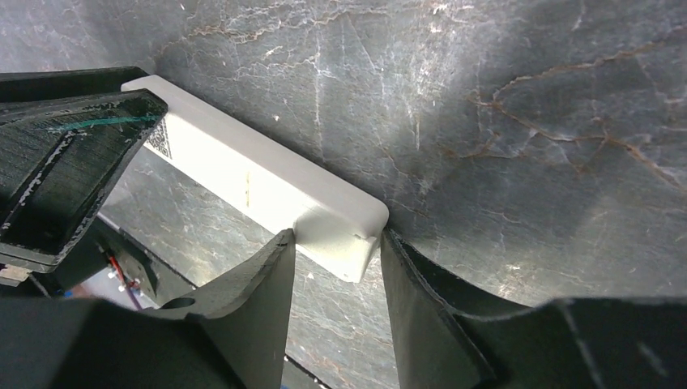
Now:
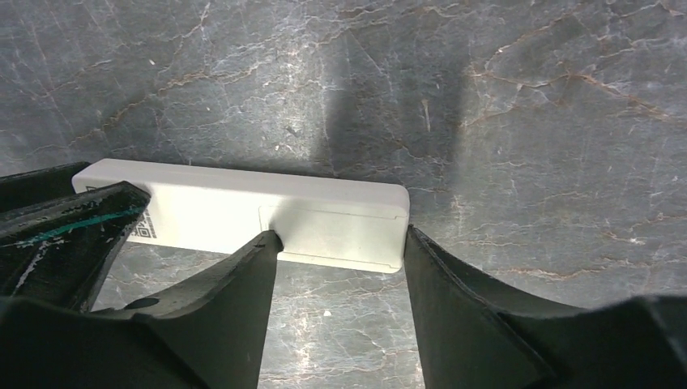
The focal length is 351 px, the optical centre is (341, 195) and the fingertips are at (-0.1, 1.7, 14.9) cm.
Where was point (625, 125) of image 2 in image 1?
[673, 227]
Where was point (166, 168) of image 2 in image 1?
[193, 102]
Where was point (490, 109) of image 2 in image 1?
[490, 148]
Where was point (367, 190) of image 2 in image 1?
[347, 195]
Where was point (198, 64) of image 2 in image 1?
[215, 18]
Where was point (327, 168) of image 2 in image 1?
[317, 153]
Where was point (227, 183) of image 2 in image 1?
[234, 140]
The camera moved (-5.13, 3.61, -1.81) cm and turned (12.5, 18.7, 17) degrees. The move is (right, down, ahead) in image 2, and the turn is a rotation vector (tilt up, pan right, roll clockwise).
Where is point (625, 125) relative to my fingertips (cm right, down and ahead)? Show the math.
Match in image 1: (673, 227)
Lens distortion: small
With the camera's turn undone = (673, 227) rotated by (-12.5, -18.7, -17) degrees = (512, 225)
Parallax in x = 512 - 625 = -113 px
Pixels from centre = 512 - 341 = 171 px
Depth = (focal length * move right - pixels from centre * move ahead) / parallax = (351 * (-5.13) - 171 * (-1.81)) / (-113) = (-1800.63 - (-309.51)) / (-113) = -1491.12 / (-113) = 13.2 cm
Right of the camera = (x - centre x) * depth / focal length = (625 - 341) * 13.2 / 351 = 10.7 cm
Down from the camera = (y - centre y) * depth / focal length = (125 - 195) * 13.2 / 351 = -2.6 cm
Offset = (right, down, depth) - fingertips = (10.7, -2.6, 13.2) - (-0.1, 1.7, 14.9) = (10.8, -4.3, -1.7) cm
Is that point where the fingertips would close? no
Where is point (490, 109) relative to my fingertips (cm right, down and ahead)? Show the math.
Match in image 1: (490, 148)
Lens distortion: small
With the camera's turn undone = (490, 148) rotated by (-12.5, -18.7, -17) degrees = (360, 203)
Parallax in x = 360 - 490 = -130 px
Pixels from centre = 360 - 341 = 19 px
Depth = (focal length * move right - pixels from centre * move ahead) / parallax = (351 * (-5.13) - 19 * (-1.81)) / (-130) = (-1800.63 - (-34.39)) / (-130) = -1766.24 / (-130) = 13.6 cm
Right of the camera = (x - centre x) * depth / focal length = (490 - 341) * 13.6 / 351 = 5.8 cm
Down from the camera = (y - centre y) * depth / focal length = (109 - 195) * 13.6 / 351 = -3.3 cm
Offset = (right, down, depth) - fingertips = (5.8, -3.3, 13.6) - (-0.1, 1.7, 14.9) = (5.9, -5.0, -1.3) cm
Is that point where the fingertips would close? no
